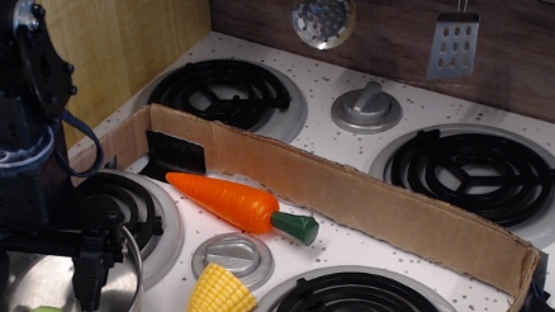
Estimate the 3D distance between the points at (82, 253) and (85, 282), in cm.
2.0
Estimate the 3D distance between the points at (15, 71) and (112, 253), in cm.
10.7
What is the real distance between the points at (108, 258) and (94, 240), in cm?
1.4
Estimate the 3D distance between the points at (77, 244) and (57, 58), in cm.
10.2
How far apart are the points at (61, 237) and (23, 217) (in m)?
0.029
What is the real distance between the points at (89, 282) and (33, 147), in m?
0.085
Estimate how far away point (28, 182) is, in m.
0.371
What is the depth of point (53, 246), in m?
0.411
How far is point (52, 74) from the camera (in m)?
0.347
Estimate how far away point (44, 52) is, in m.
0.334
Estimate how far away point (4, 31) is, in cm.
30.2
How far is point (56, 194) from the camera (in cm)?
40.1
